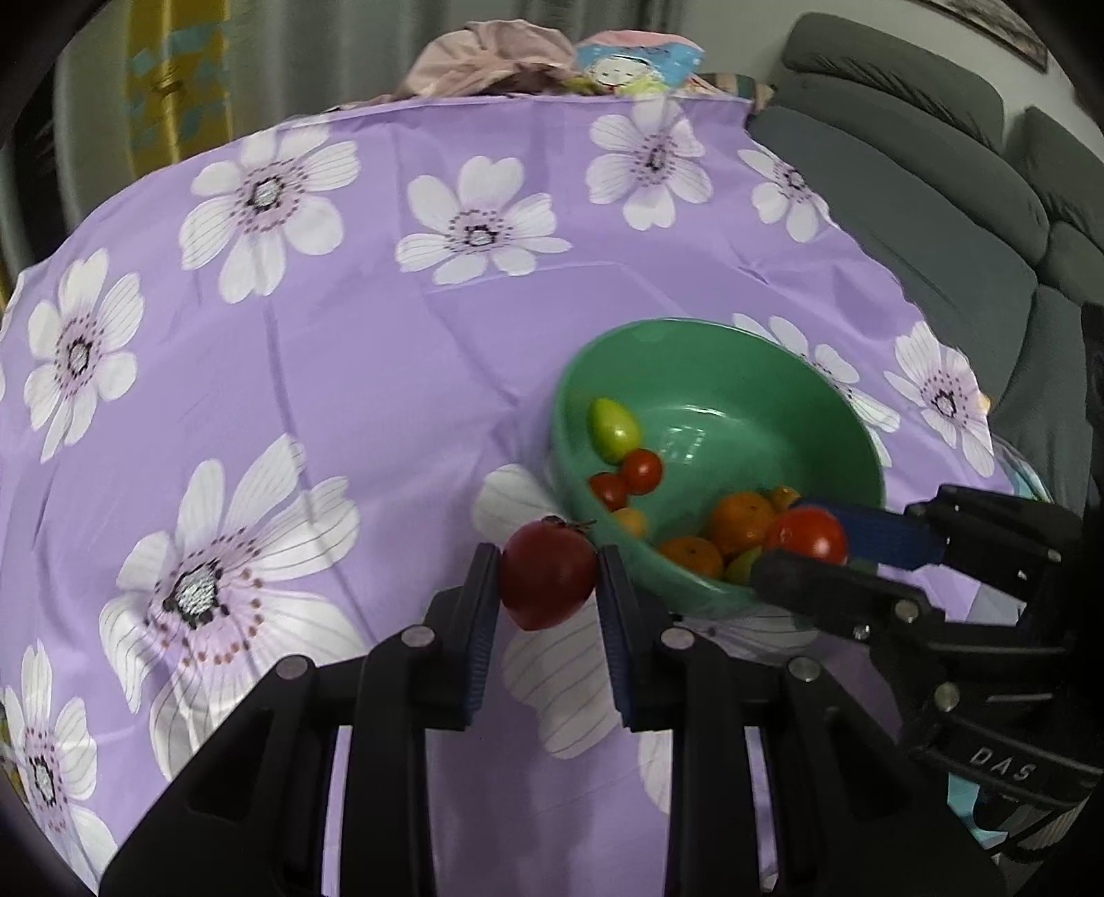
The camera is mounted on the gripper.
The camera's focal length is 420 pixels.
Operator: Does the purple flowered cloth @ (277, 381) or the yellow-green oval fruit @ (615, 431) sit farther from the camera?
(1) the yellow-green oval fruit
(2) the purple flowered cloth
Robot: 2
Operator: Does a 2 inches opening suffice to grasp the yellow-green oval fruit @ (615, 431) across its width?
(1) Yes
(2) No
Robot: 1
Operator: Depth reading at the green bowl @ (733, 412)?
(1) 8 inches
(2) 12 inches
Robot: 2
